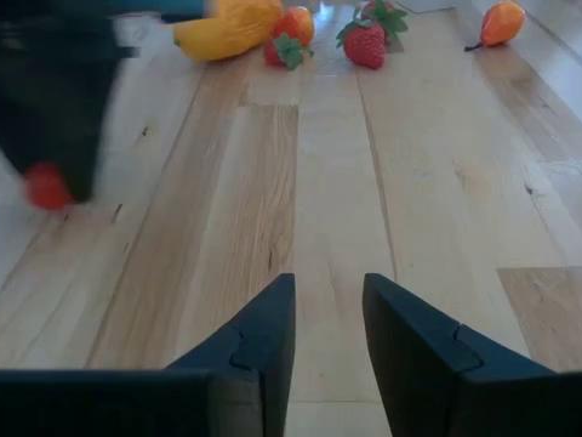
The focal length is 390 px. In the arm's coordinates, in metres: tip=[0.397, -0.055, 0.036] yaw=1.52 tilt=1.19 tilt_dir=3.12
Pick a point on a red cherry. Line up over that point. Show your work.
Red cherry: pixel (47, 193)
Where the gripper would land: (336, 370)
Offset right in the image ≈ -0.136 m
Offset up in the image ≈ 0.082 m
Image right, in the arm's axes = (cos(yaw), sin(yaw)) = (cos(1.52), sin(1.52)) = (0.051, 0.999)
Image up, in the arm's axes = (-sin(yaw), cos(yaw)) = (-0.999, 0.051)
Move = offset right × image right + offset up × image up = -0.136 × (0.051, 0.999) + 0.082 × (-0.999, 0.051) = (-0.089, -0.132) m
New position = tip + move = (0.397, -0.055) + (-0.089, -0.132) = (0.308, -0.187) m
Distance to move = √((-0.089)² + (-0.132)²) = 0.159 m
Lined up already (within 0.02 m)? 0.159 ≥ 0.02, so no
